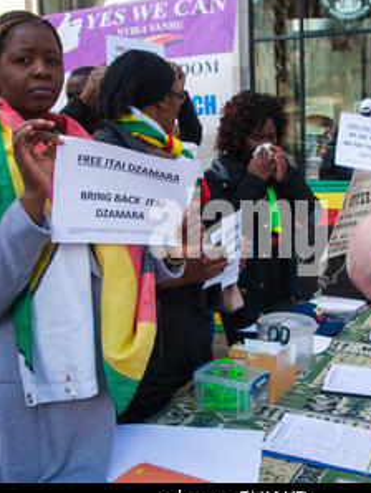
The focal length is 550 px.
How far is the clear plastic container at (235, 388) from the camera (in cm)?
175.2
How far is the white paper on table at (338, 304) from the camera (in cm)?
289.1
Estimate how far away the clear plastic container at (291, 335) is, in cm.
210.4
